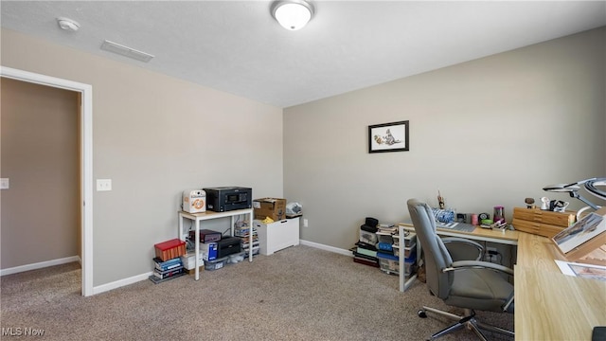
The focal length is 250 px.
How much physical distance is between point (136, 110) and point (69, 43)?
75cm

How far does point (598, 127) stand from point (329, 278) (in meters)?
2.79

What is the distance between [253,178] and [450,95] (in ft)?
9.54

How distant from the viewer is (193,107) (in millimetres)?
3221

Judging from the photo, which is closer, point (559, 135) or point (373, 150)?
point (559, 135)

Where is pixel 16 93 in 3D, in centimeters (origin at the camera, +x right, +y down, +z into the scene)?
(-336, -90, 289)

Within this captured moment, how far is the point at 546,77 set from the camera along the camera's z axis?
7.41 ft

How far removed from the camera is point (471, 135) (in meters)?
2.62

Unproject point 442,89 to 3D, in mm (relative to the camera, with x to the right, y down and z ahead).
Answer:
(1587, -920, 2799)

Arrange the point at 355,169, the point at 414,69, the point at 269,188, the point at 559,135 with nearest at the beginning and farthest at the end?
the point at 559,135, the point at 414,69, the point at 355,169, the point at 269,188

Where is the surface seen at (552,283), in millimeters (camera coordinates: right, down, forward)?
(1101, 499, 1087)

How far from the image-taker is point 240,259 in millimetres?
3340

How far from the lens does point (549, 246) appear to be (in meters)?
1.68

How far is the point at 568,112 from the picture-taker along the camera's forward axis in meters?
2.17

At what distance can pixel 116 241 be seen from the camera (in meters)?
2.60

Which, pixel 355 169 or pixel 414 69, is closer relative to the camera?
pixel 414 69

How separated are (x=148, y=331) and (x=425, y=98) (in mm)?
3507

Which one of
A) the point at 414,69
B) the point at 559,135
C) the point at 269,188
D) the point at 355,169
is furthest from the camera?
the point at 269,188

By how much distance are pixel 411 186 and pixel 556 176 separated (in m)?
1.25

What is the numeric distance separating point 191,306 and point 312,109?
3.06m

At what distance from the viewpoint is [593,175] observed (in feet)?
6.82

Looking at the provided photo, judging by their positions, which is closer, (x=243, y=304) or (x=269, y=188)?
(x=243, y=304)

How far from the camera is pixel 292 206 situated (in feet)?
13.4
